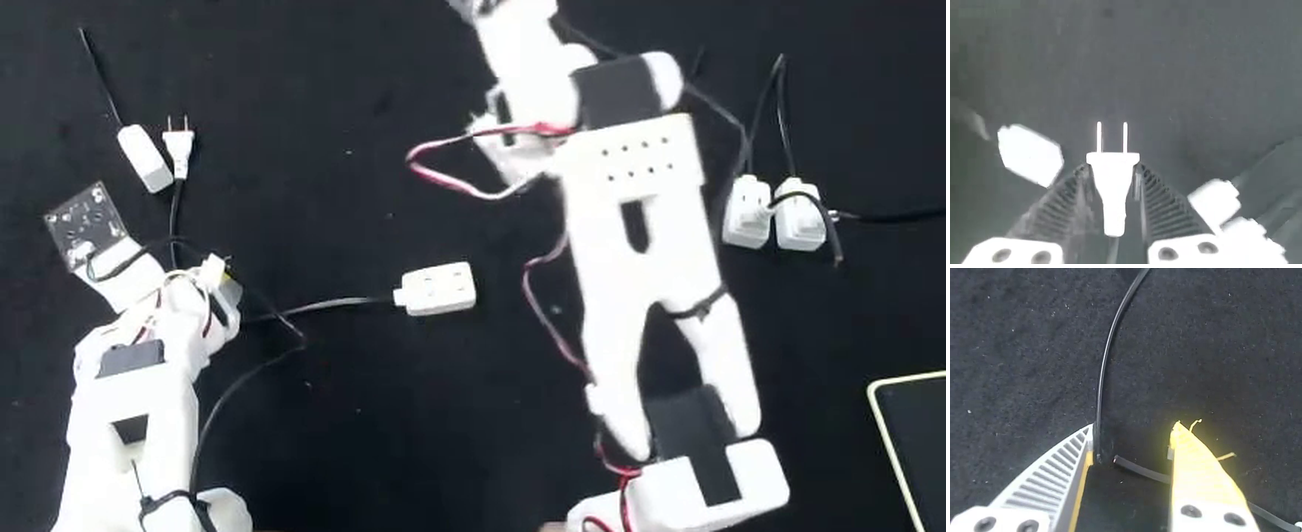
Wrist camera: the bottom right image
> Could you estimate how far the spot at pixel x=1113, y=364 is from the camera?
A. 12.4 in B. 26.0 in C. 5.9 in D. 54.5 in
C. 5.9 in
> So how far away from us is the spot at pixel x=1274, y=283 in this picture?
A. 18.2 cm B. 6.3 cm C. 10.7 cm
A. 18.2 cm
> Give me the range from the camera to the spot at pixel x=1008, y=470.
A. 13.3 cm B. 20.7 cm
A. 13.3 cm
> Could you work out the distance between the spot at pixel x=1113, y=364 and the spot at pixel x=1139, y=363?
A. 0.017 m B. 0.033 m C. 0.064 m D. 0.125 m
A. 0.017 m
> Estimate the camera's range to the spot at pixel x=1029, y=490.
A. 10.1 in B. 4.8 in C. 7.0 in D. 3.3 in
D. 3.3 in
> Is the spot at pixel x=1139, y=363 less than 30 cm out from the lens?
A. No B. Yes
B. Yes
